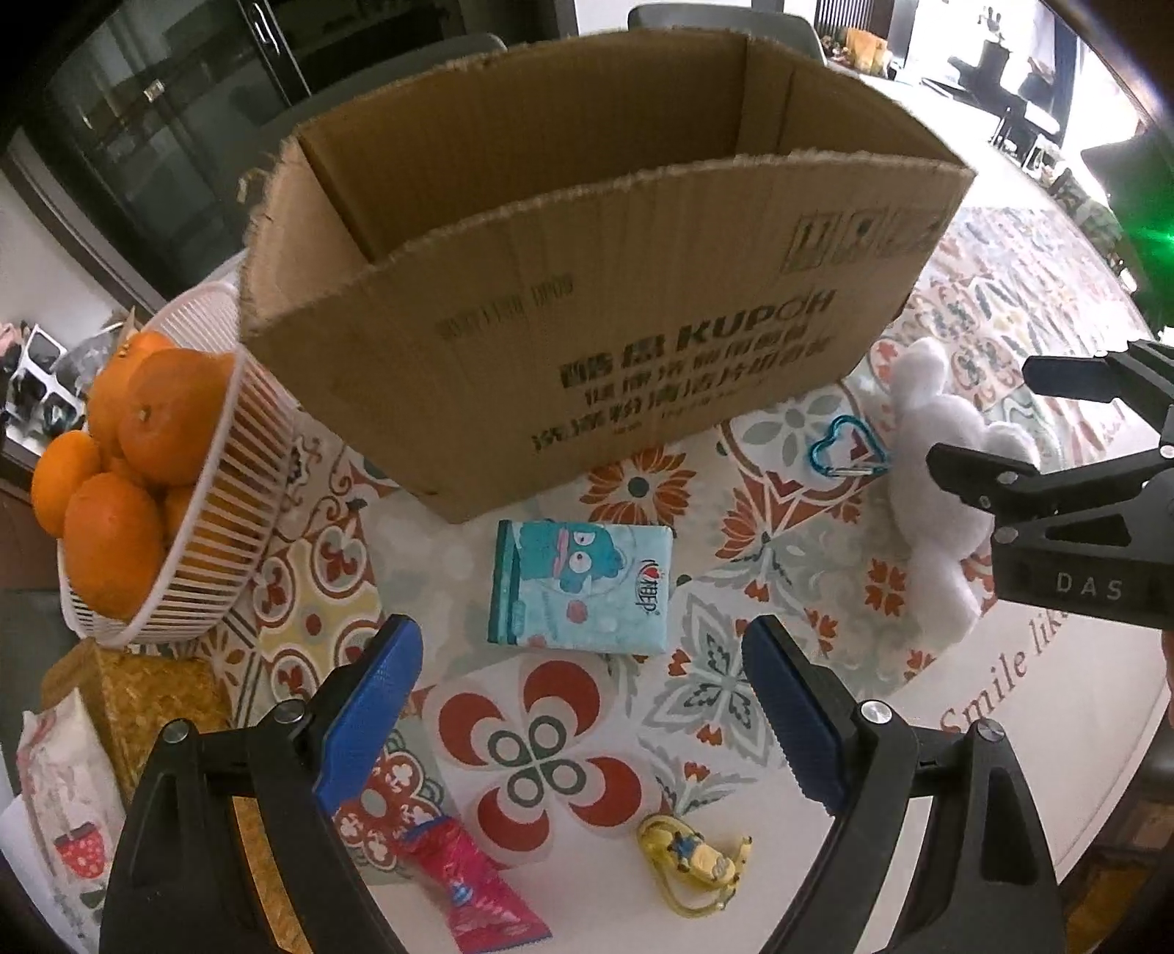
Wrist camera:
> Would a person carrying the open cardboard box at 588,309 over to the plush have to move it toward the right or the left side of the photo?
Right.
> Someone wants to drag the plush to the blue cartoon tissue pack. Do they drag it right or left in the picture?
Left.
> Is the blue cartoon tissue pack thinner than 3 cm in width? (yes/no)
No.
